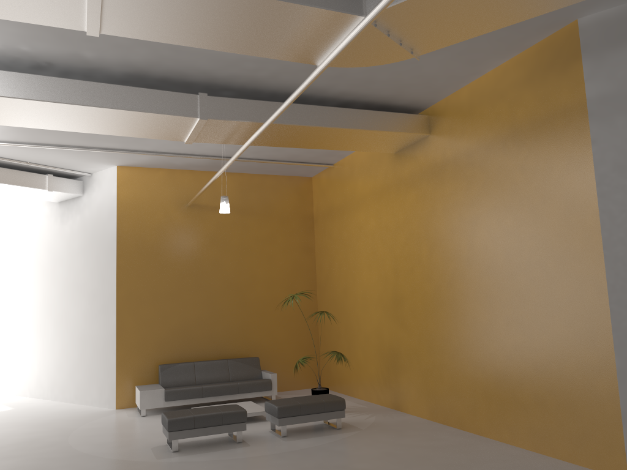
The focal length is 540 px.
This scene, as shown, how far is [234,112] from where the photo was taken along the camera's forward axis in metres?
6.74

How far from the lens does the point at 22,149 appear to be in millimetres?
9095

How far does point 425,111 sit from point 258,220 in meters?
4.57

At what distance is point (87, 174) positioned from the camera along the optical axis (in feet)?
35.4

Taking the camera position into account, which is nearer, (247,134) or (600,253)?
(600,253)

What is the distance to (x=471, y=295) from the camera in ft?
23.0

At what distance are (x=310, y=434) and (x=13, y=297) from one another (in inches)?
342

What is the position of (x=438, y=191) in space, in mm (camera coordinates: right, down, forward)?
(1770, -610, 7677)

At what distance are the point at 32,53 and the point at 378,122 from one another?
4305 millimetres

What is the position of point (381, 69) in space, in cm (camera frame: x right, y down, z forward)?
(82, -200, 655)

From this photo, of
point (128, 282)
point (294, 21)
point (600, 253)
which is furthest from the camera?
point (128, 282)

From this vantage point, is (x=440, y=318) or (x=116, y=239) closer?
(x=440, y=318)

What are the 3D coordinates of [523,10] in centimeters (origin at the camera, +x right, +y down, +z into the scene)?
(177, -190, 458)

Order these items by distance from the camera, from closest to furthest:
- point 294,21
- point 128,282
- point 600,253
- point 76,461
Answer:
1. point 294,21
2. point 600,253
3. point 76,461
4. point 128,282

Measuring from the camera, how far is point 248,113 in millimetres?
6815

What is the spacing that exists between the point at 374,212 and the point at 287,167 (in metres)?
2.47

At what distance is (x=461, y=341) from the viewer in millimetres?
7181

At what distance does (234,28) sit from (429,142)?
4015 millimetres

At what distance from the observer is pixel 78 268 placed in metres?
10.9

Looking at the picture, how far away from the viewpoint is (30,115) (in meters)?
6.30

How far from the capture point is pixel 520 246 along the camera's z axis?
6.24 meters

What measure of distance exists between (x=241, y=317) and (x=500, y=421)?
5.76 meters

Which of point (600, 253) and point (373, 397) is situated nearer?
point (600, 253)
